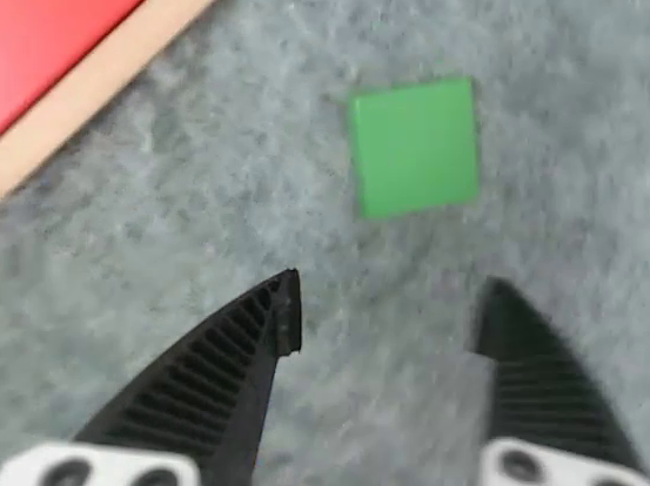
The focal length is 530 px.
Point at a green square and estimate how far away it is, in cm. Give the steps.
Location: (414, 147)
Edge pixels: (352, 158), (478, 136)
Size in the image = √((478 − 352)² + (158 − 136)²) = 128 px
True size ≈ 3.8 cm
Distance from the camera = focal length × true size / size in the image = 530 × 3.8 / 128 = 15.7 cm
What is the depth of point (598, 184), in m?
0.18
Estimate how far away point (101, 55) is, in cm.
12.8
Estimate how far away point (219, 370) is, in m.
0.09
